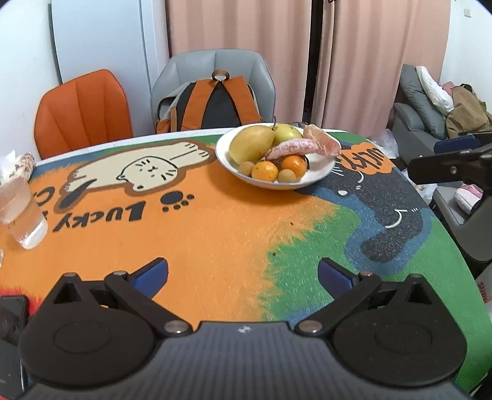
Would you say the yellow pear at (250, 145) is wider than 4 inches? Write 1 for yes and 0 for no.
0
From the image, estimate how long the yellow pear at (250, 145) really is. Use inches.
3.4
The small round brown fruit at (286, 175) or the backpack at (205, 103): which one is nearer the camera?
small round brown fruit
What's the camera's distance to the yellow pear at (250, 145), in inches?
14.4
